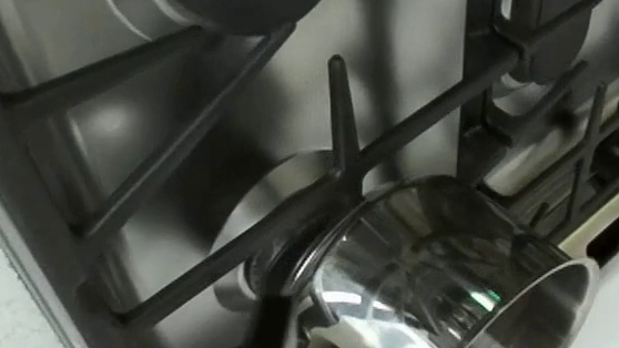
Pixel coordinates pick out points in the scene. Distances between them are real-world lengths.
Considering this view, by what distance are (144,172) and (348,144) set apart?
11.7cm

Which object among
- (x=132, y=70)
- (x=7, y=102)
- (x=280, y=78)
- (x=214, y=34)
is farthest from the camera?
(x=280, y=78)

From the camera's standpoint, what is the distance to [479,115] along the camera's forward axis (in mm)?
522

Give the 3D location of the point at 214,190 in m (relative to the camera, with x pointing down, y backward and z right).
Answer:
(0.010, -0.463, -0.053)

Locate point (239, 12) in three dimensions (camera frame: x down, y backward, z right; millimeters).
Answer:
(-69, -358, -30)

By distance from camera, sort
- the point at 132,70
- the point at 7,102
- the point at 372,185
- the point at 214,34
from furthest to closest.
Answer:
the point at 372,185 → the point at 214,34 → the point at 132,70 → the point at 7,102

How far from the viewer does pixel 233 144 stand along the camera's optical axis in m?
0.445

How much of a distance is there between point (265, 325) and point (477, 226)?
0.971ft

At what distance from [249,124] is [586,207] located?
1.232 feet

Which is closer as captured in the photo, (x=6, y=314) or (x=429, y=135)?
(x=6, y=314)

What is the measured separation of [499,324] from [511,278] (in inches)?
3.90

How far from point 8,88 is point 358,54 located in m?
0.205

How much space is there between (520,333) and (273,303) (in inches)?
14.25

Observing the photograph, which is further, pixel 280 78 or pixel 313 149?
pixel 313 149

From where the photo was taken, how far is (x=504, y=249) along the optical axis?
40.6 centimetres

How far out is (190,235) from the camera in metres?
0.470

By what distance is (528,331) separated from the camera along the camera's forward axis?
47.9 centimetres

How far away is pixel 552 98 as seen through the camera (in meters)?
0.539

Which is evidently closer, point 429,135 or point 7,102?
point 7,102

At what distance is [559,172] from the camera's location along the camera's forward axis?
0.621 m

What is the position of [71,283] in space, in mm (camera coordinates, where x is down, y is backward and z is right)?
(44, -327, -94)

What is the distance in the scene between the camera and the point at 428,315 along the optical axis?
1.273ft

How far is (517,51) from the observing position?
1.536 feet
